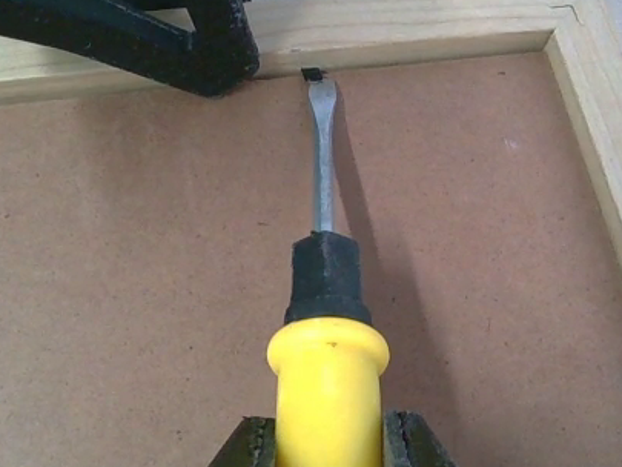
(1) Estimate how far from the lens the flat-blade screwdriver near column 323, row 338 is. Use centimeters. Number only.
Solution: 8.9
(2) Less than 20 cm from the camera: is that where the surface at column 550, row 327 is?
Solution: Yep.
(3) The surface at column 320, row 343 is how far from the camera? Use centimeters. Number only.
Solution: 9.0
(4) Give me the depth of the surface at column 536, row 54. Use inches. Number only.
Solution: 6.0
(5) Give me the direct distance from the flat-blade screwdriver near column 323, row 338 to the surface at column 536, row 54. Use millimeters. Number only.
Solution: 104
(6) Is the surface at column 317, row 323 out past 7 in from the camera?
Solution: Nope.
